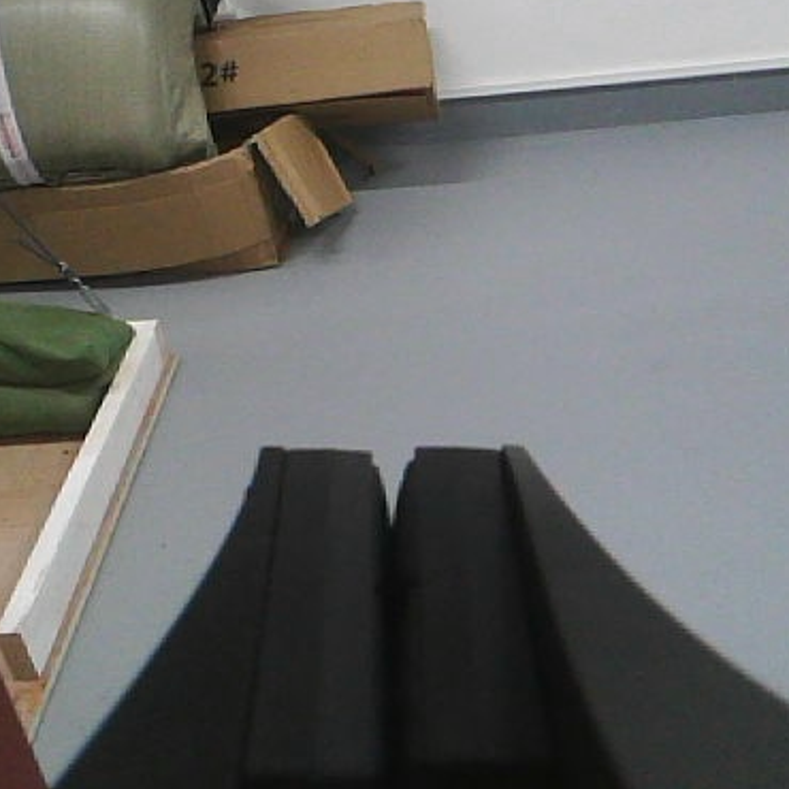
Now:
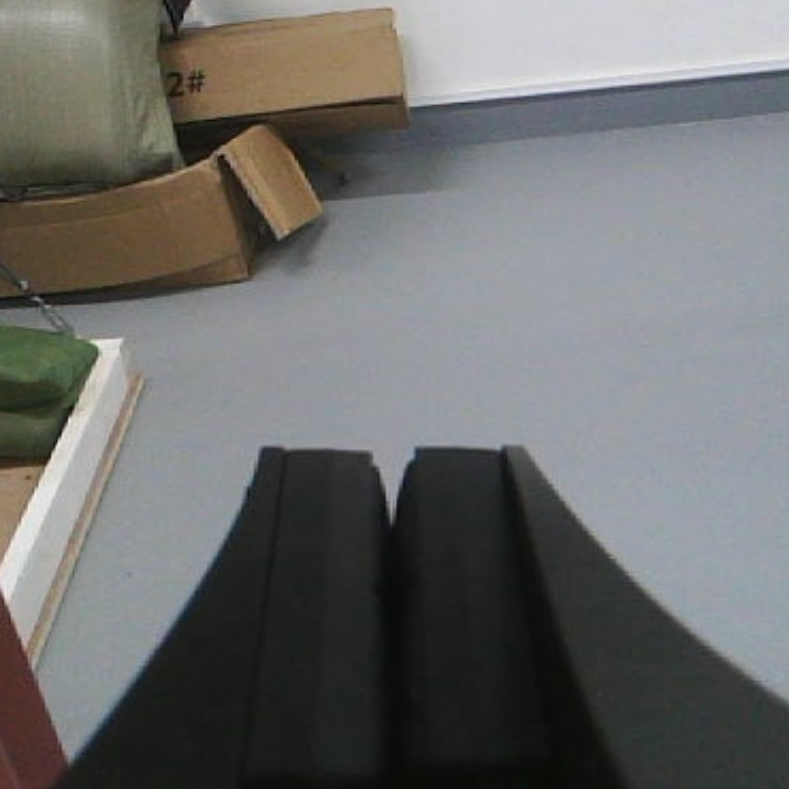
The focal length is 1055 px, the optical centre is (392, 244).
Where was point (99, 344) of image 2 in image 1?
[135, 325]
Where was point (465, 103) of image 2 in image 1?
[494, 96]
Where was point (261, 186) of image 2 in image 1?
[292, 175]
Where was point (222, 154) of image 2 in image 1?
[255, 143]
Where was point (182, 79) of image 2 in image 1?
[215, 70]
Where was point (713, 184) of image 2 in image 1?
[739, 177]
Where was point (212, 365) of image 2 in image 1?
[243, 348]
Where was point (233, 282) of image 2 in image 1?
[264, 268]
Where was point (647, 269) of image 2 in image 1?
[672, 260]
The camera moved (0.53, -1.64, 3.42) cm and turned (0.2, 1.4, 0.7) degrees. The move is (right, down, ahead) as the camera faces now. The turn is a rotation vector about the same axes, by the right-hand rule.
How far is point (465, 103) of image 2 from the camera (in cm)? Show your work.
Match in image 1: (494, 96)
Lens distortion: small
Without the rotation = (494, 96) rotated by (-0.2, -1.4, -0.7) degrees = (466, 99)
Parallax in y = 99 - 103 = -4 px, too small to triangulate
Depth by eye ≈ 243.3 cm
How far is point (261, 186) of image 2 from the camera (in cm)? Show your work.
Match in image 1: (292, 175)
Lens distortion: small
Without the rotation = (292, 175) rotated by (-0.2, -1.4, -0.7) degrees = (265, 180)
Parallax in y = 180 - 186 = -6 px, too small to triangulate
Depth by eye ≈ 198.2 cm
